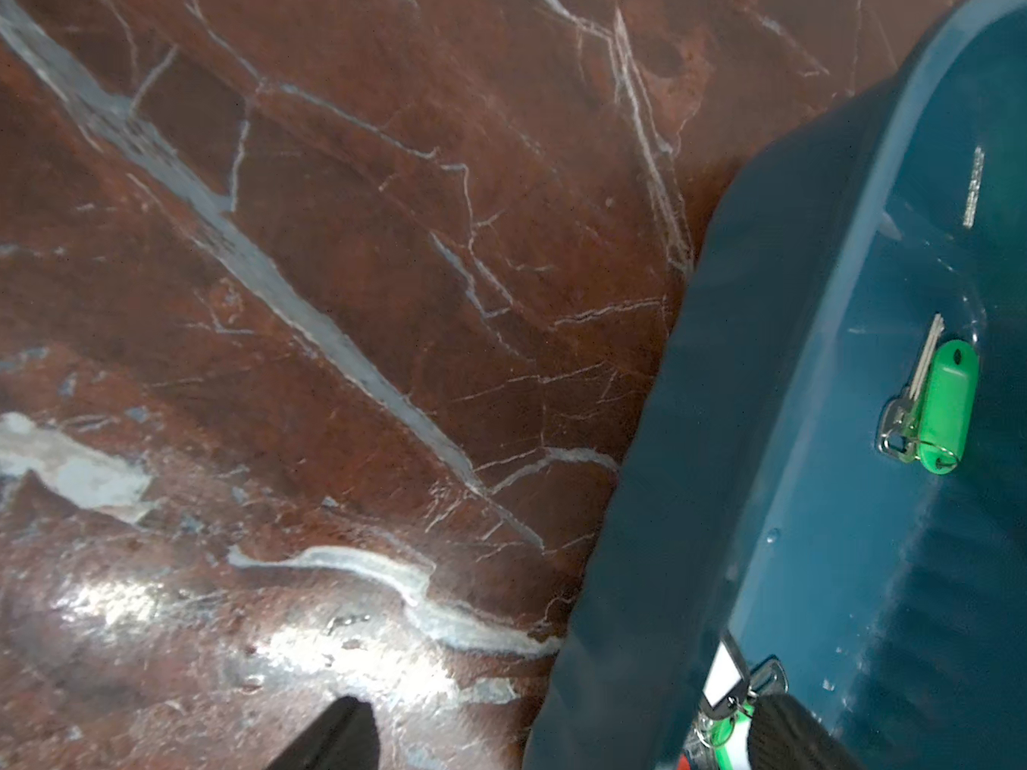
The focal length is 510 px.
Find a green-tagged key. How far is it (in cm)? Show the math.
Pixel: (951, 384)
Endpoints: (934, 473), (959, 340)
Apparent size = √((959 − 934)² + (473 − 340)²) = 135 px
Actual size ≈ 4.9 cm
Distance = focal length × actual size ÷ apparent size = 510 × 4.9 ÷ 135 = 18.5 cm
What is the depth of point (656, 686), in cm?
9.6
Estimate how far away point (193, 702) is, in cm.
11.9
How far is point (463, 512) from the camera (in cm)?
13.6
